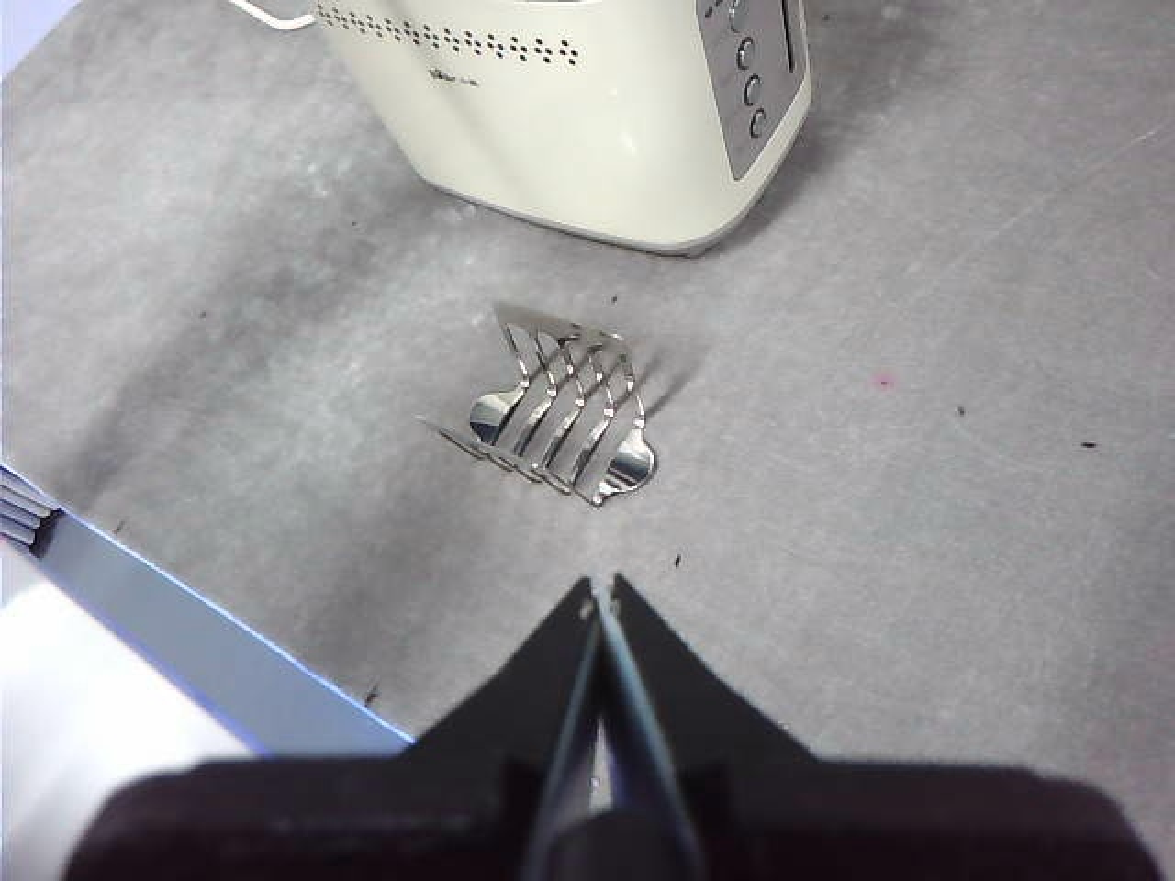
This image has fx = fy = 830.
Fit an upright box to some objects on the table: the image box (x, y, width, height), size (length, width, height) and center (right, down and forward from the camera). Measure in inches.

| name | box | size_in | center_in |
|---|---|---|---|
| metal toast rack | [419, 305, 236, 202] | [4.9, 3.3, 1.1] | [-0.7, -0.9, 17.1] |

